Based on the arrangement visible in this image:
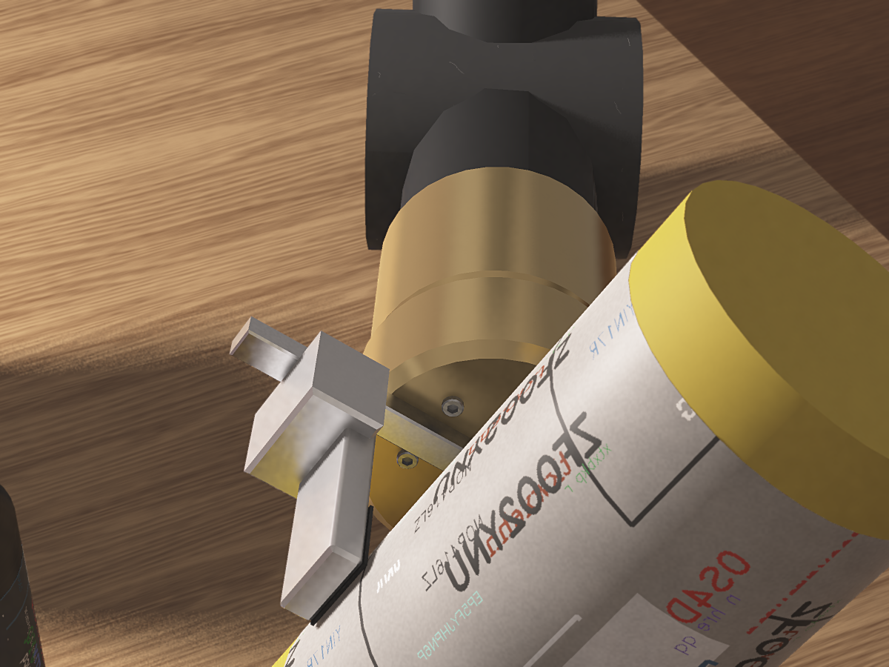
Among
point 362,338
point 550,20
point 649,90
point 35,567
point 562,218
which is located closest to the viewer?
point 562,218

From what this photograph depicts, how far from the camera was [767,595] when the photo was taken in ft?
1.02

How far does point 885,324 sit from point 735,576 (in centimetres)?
5.6

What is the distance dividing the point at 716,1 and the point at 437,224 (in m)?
2.16

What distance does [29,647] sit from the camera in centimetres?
61.9

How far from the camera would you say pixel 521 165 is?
1.602 feet

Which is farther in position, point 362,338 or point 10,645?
point 362,338

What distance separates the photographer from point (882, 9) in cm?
253.8

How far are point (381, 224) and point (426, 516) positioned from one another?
20.2 centimetres

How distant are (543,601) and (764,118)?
2.08 meters

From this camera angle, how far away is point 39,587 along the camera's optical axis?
28.14 inches

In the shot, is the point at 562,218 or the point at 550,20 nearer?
the point at 562,218

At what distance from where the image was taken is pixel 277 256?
2.835 feet

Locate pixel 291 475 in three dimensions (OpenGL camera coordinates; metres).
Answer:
(-0.032, -0.030, -0.397)

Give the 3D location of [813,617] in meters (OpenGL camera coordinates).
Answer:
(0.062, -0.048, -0.320)

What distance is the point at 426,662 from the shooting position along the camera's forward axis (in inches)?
13.25

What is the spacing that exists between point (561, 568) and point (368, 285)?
0.54 metres

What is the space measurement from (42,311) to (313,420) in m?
0.47

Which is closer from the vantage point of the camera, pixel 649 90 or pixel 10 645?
pixel 10 645

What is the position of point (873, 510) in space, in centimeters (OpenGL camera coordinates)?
(6.8, -2.8, -30.0)

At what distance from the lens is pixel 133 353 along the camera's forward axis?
2.668 feet

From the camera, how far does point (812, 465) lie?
294mm

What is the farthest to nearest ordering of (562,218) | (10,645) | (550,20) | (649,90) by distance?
1. (649,90)
2. (10,645)
3. (550,20)
4. (562,218)
